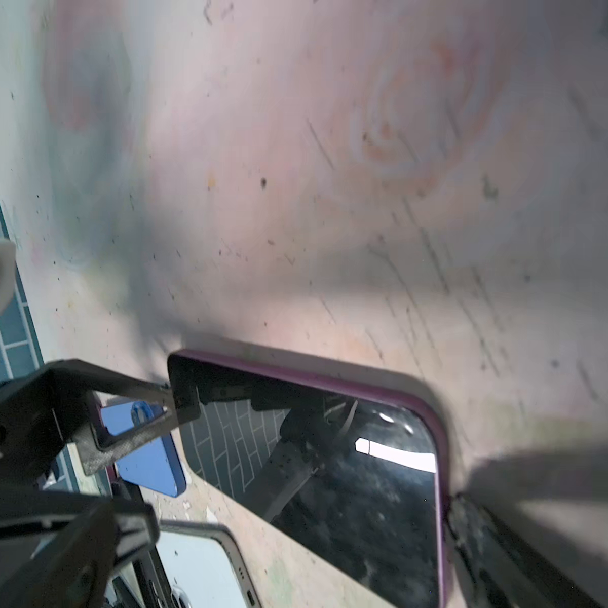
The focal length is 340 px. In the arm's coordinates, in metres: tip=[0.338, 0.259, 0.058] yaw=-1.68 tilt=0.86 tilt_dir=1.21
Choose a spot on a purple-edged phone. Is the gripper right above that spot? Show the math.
Purple-edged phone: pixel (327, 452)
Going straight down, the gripper lands at: (349, 456)
Gap right in the picture ≈ -0.010 m
Gap up in the picture ≈ -0.003 m
Picture right, in the arm's axes = (cos(yaw), sin(yaw)) = (cos(-1.68), sin(-1.68)) = (-0.109, -0.994)
Picture up, in the arm's axes = (-sin(yaw), cos(yaw)) = (0.994, -0.109)
Move = gap right × picture right + gap up × picture up = -0.010 × (-0.109, -0.994) + (-0.003) × (0.994, -0.109) = (-0.002, 0.010) m
Target = tip + move = (0.338, 0.259) + (-0.002, 0.010) = (0.336, 0.269) m
Length of the move = √((-0.002)² + 0.010²) = 0.010 m
Lined up (within 0.02 m)? 0.010 < 0.02, so yes
